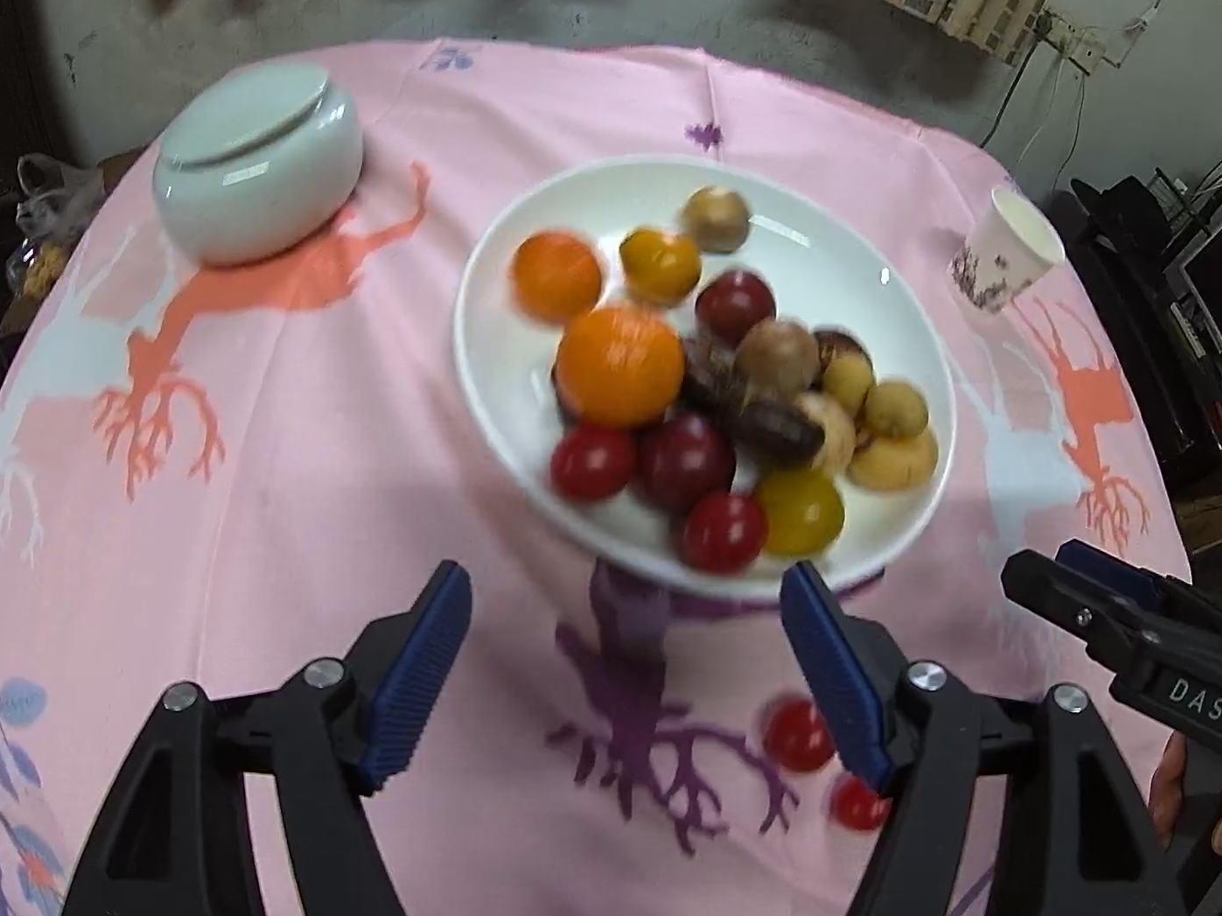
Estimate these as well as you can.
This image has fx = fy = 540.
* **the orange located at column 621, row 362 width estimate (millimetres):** 45
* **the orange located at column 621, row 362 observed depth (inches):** 7.1
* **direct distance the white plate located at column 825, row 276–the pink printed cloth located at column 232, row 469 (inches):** 13.3
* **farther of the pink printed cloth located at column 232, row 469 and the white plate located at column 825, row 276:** white plate
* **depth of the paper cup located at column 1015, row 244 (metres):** 0.272
